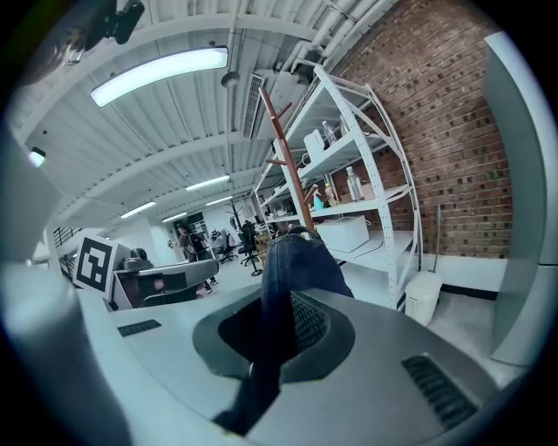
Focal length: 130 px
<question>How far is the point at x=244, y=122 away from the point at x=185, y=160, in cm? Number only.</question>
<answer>159</answer>
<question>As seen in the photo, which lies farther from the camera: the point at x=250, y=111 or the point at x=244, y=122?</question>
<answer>point at x=244, y=122</answer>
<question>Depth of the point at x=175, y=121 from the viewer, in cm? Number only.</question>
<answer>129</answer>
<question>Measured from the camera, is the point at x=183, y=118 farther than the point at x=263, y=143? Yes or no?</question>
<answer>no</answer>
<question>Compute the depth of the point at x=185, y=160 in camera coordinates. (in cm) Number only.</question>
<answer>228</answer>
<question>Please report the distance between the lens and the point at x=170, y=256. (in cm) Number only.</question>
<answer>431</answer>
